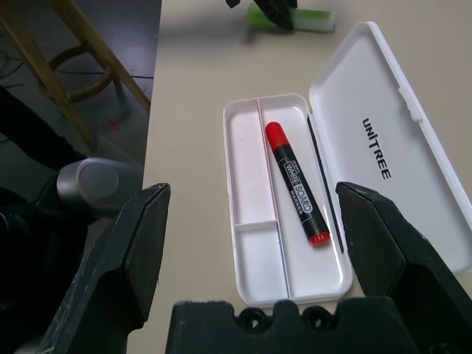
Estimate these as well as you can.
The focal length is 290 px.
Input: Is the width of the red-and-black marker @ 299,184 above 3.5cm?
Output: no
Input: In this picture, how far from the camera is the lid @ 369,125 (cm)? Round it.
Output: Approximately 22cm.
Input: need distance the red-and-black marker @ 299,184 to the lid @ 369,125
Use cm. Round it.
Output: Close to 7cm.
